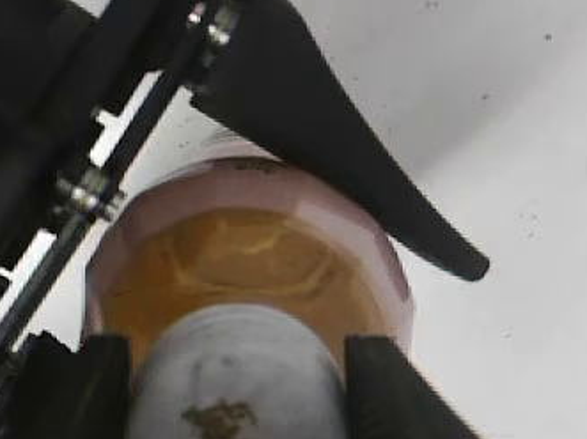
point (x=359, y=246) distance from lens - 15.0 centimeters
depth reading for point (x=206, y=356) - 10.2 centimeters
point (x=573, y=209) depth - 31.9 centimeters
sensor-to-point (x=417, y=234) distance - 16.7 centimeters
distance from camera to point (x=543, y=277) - 32.4 centimeters
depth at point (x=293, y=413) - 10.3 centimeters
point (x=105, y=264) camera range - 15.0 centimeters
